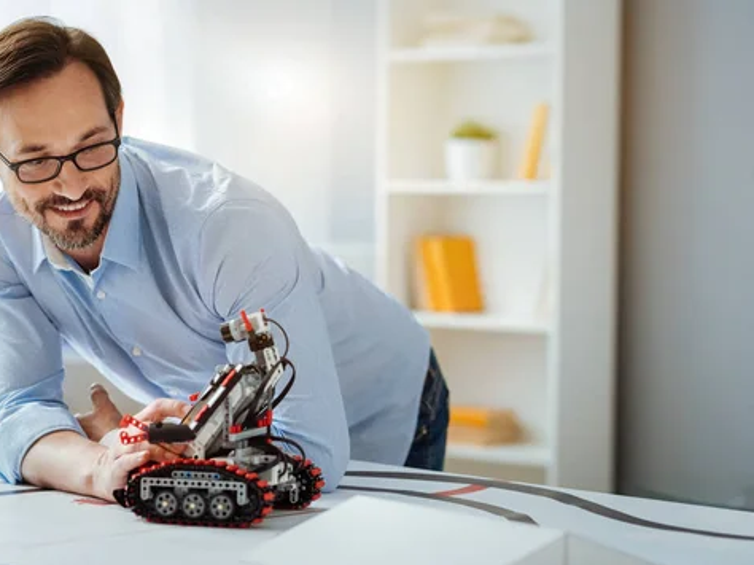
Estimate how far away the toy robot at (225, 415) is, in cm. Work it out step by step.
Endpoints: (241, 311), (240, 528)
True size: about 24.7 cm
Apparent size = sqrt((241 - 240)^2 + (528 - 311)^2) = 217 px
Focal length: about 1260 px
Depth = focal length * true size / apparent size = 1260 * 24.7 / 217 = 143.4 cm
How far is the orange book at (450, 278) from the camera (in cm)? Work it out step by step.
Endpoints: (451, 234), (452, 312)
True size: about 24.8 cm
Apparent size = sqrt((452 - 451)^2 + (312 - 234)^2) = 78 px
Depth = focal length * true size / apparent size = 1260 * 24.8 / 78 = 400.6 cm
